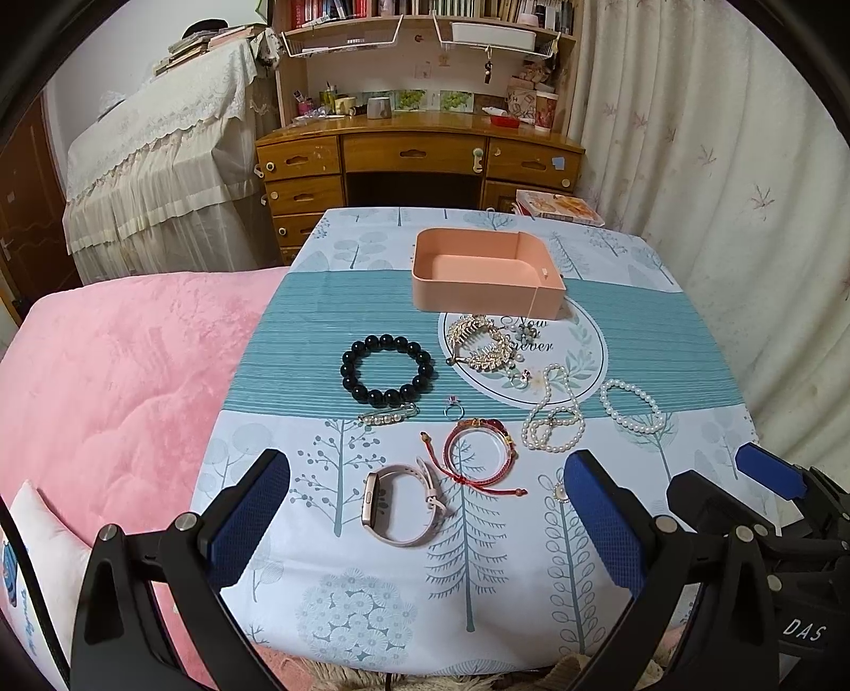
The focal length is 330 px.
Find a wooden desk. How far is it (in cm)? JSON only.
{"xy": [419, 153], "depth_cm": 94.5}
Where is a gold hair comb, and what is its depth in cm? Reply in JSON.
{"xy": [479, 348], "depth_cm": 34.9}
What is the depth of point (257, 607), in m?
0.178
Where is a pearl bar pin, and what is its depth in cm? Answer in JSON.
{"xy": [388, 416], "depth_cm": 29.3}
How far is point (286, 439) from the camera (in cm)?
27.8
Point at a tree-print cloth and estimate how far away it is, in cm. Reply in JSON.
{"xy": [373, 601], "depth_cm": 19.3}
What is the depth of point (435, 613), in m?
0.188
